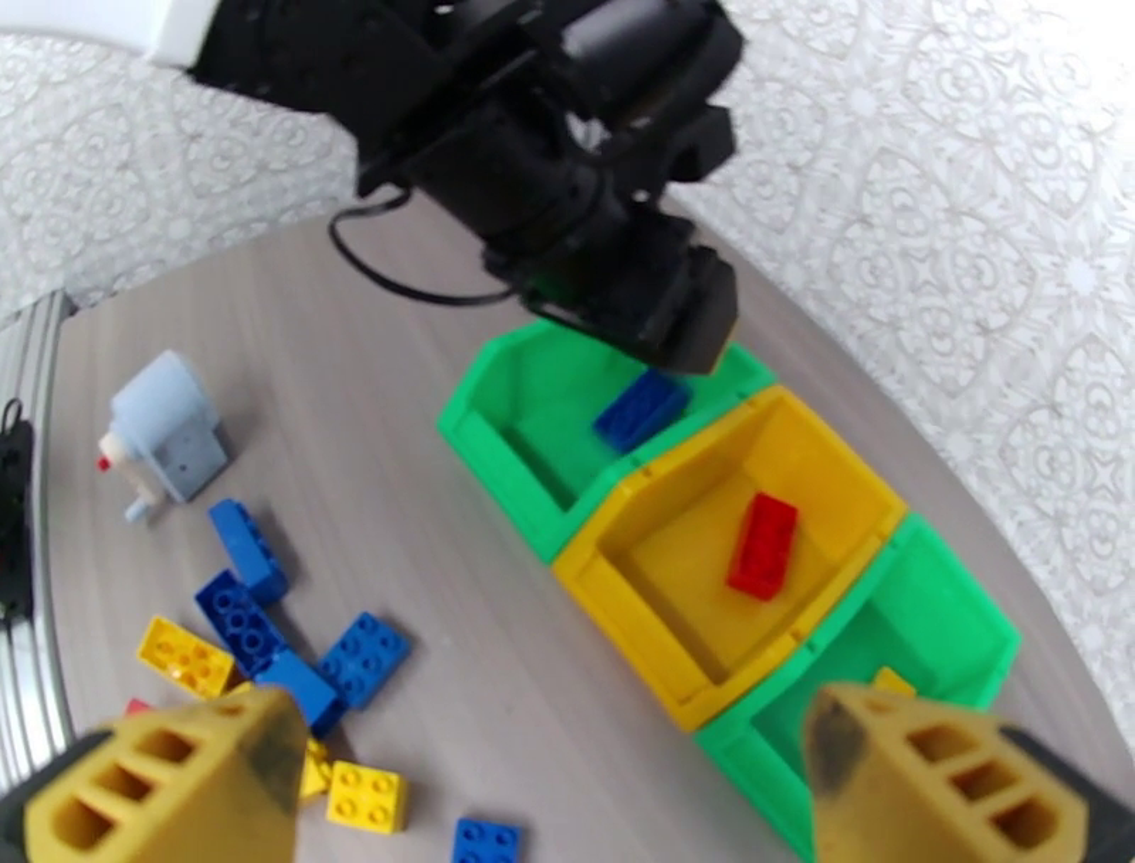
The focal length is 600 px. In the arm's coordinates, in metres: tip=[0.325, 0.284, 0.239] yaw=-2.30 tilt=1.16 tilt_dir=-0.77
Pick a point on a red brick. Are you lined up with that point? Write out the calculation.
Red brick: pixel (762, 547)
Going straight down, the gripper lands at: (527, 806)
Offset right in the image ≈ 0.140 m
Offset up in the image ≈ 0.151 m
Image right, in the arm's axes = (cos(yaw), sin(yaw)) = (cos(-2.30), sin(-2.30)) = (-0.666, -0.746)
Image up, in the arm's axes = (-sin(yaw), cos(yaw)) = (0.746, -0.666)
Move = offset right · image right + offset up · image up = 0.140 · (-0.666, -0.746) + 0.151 · (0.746, -0.666) = (0.019, -0.205) m
Target = tip + move = (0.325, 0.284) + (0.019, -0.205) = (0.344, 0.079) m
Length of the move = √(0.019² + (-0.205)²) = 0.206 m
Lined up (within 0.02 m)? 0.206 ≥ 0.02, so no
